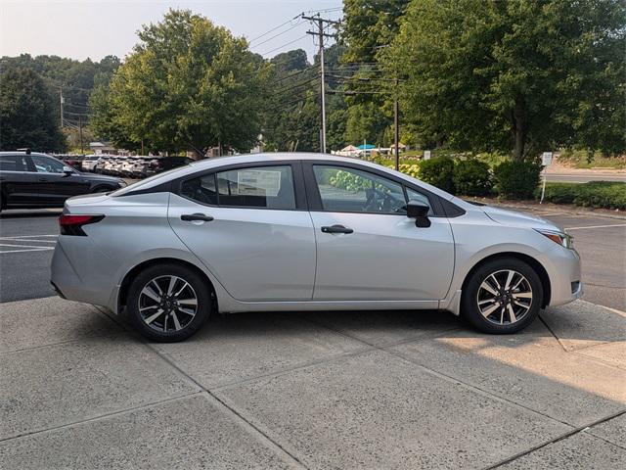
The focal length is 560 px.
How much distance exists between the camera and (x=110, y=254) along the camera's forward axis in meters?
4.45

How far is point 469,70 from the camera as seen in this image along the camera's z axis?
19.0m

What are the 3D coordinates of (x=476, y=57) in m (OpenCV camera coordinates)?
(5.51, -5.98, 18.84)

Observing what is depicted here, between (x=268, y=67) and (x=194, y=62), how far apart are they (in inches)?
194

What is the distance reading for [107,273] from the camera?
4.46 meters

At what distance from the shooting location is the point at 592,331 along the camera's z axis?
5090 mm

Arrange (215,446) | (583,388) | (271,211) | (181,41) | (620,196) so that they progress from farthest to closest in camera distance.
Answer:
(181,41), (620,196), (271,211), (583,388), (215,446)

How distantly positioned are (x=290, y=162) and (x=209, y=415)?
2296 mm

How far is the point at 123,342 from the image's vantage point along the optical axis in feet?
15.1

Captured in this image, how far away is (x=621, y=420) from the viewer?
3.36m

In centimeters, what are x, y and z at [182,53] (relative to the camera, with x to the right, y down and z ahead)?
(-770, -1070, 3300)

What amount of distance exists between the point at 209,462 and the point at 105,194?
301 centimetres

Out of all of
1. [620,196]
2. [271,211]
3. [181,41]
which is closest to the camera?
[271,211]

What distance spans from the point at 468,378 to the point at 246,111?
99.4ft

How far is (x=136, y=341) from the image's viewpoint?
463 centimetres

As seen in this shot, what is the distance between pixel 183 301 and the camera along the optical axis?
4.55 metres

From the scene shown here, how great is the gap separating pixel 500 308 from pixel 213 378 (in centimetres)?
252

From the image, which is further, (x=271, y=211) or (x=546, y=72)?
(x=546, y=72)

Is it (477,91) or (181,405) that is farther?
(477,91)

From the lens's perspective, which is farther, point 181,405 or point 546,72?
point 546,72

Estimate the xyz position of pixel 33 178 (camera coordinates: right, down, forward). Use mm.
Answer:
(-6836, -1377, 13703)

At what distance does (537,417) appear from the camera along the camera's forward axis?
3.37 metres

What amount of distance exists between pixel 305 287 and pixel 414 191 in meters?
1.26
